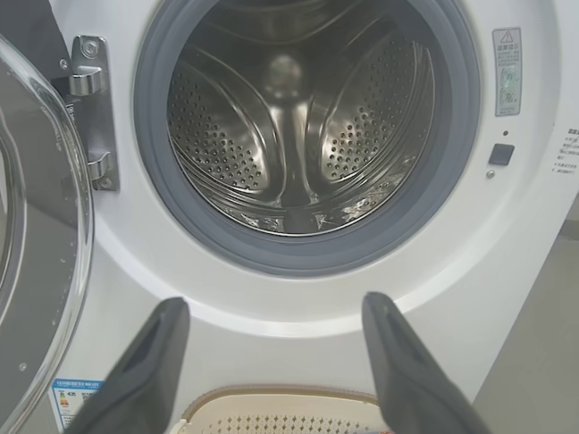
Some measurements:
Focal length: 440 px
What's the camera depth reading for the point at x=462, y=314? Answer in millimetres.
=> That's 530 mm.
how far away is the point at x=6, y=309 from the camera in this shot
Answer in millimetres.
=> Depth: 311 mm.
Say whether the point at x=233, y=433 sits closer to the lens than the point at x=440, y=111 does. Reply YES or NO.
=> NO.
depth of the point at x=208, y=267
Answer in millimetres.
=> Maybe 477 mm.
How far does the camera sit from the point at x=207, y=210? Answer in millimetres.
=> Roughly 450 mm.
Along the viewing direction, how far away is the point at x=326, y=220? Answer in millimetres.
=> Around 492 mm.
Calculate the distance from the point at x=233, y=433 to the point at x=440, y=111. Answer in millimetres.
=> roughly 452 mm
